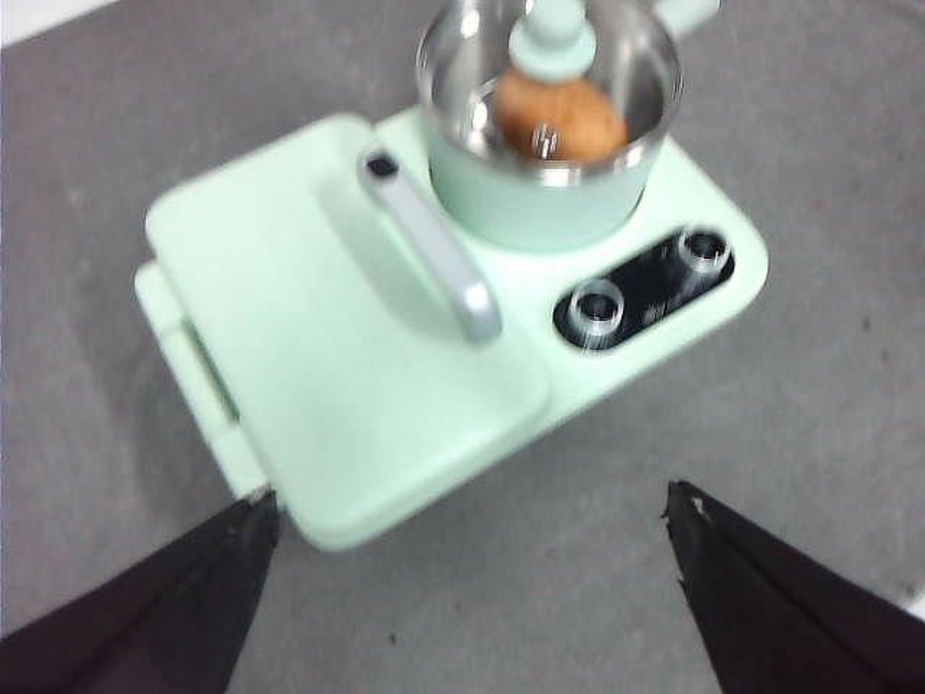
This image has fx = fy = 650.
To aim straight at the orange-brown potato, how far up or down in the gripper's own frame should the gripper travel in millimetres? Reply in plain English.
A correction of 68 mm up.
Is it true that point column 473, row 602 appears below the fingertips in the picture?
Yes.
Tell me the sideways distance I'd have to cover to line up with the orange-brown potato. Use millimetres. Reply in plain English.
Maybe 57 mm to the right.
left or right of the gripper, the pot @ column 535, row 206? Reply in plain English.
Pretty sure it's right.
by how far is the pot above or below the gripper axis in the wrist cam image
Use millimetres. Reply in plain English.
Around 14 mm up, I think.
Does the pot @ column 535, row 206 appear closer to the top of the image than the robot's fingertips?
Yes.
